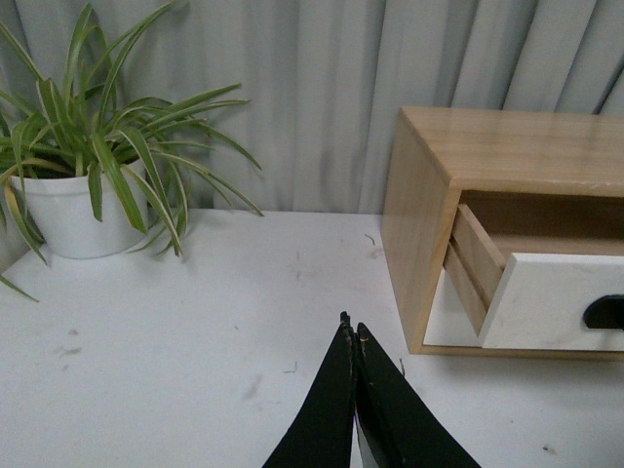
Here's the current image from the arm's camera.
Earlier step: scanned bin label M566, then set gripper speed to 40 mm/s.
Operator: What distance is point [120, 302] from the camera at? Use a full sentence.
Robot: Measured from the camera, point [120, 302] is 48.1 centimetres away.
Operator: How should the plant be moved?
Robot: Grip the pot, not the leaves.
Operator: Tell me how far into the scene point [389, 154] sits, measured from the camera. Use a full sentence.
Robot: Along the camera's viewing axis, point [389, 154] is 62.1 centimetres out.
Operator: I need to know: is point [144, 72] nearer the camera than point [422, 230] is?
Robot: No
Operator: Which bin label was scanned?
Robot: Label M566
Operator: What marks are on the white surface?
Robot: It has scattered dark scuffs and small smudges.
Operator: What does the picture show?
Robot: A dark gripper points over a scuffed white surface holding a leafy potted plant and a wooden box with an open drawer, with a grey curtain behind.
Operator: What's the additional depth of the white pot located at [68, 219] compared with point [189, 451]? Use a full sentence.
Robot: The front-to-back separation from point [189, 451] back to the white pot located at [68, 219] is 17.9 centimetres.
